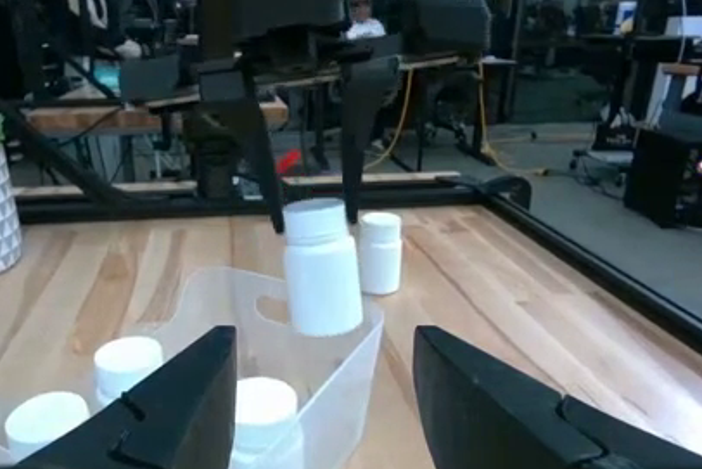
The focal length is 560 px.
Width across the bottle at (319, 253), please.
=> Somewhere near 3.8 centimeters.
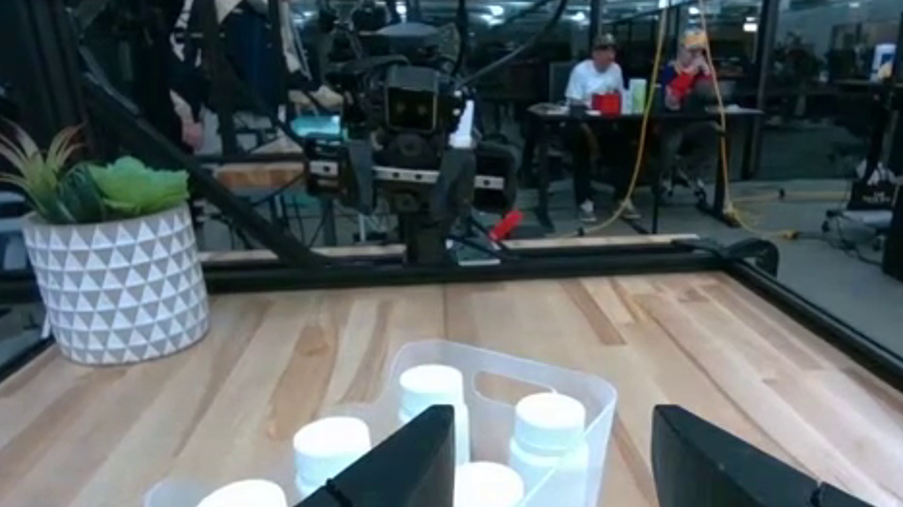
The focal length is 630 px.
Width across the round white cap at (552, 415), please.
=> Somewhere near 3.6 centimeters.
